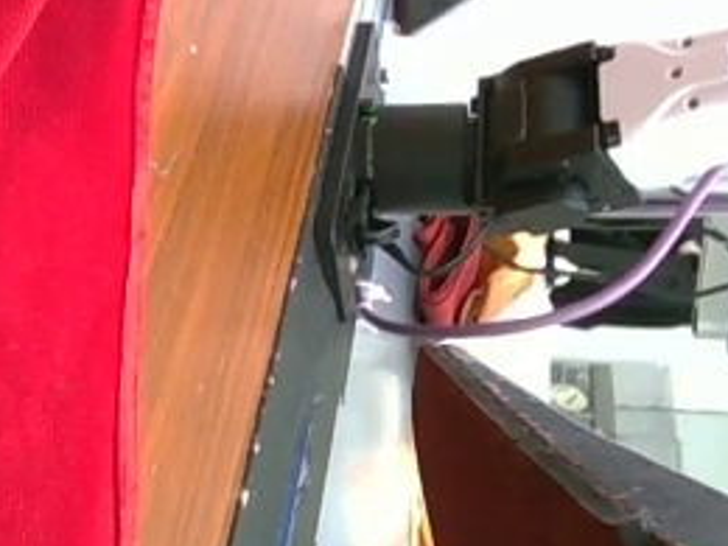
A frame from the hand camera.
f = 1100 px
(1) Which of the two, point column 91, row 427 or point column 217, row 499, is further from the camera?
a) point column 217, row 499
b) point column 91, row 427
Solution: a)
(2) Estimate the camera's range to point column 609, row 460.
a) 4.5 centimeters
b) 7.0 centimeters
c) 2.9 centimeters
d) 10.7 centimeters
Solution: d)
(3) Work out how far point column 250, row 474 is from the camera's viewpoint.
a) 24.8 centimeters
b) 42.5 centimeters
Solution: b)
